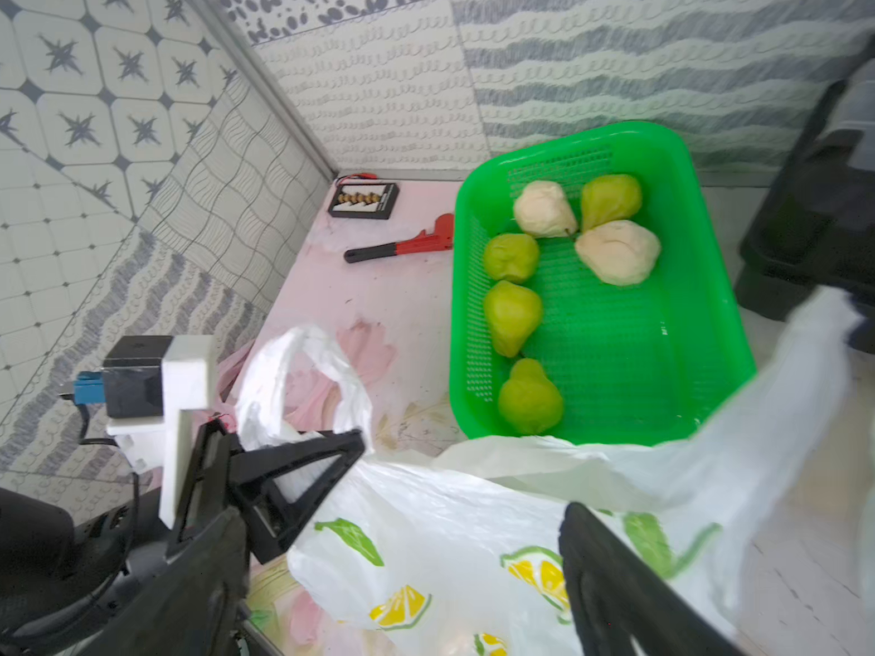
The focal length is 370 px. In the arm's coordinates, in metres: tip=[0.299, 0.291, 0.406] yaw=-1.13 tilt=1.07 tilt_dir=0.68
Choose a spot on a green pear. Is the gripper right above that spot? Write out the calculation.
Green pear: at (530, 399)
Spot straight below the gripper: (512, 548)
Error right in the image ~ 0.018 m
Error up in the image ~ 0.133 m
Image right, in the arm's axes = (cos(yaw), sin(yaw)) = (cos(-1.13), sin(-1.13)) = (0.427, -0.904)
Image up, in the arm's axes = (-sin(yaw), cos(yaw)) = (0.904, 0.427)
Move = error right * image right + error up * image up = 0.018 * (0.427, -0.904) + 0.133 * (0.904, 0.427) = (0.128, 0.041) m
New position = tip + move = (0.299, 0.291) + (0.128, 0.041) = (0.427, 0.332) m
Length of the move = sqrt(0.128**2 + 0.041**2) = 0.134 m
Lined up (within 0.02 m)? 0.134 >= 0.02, so no
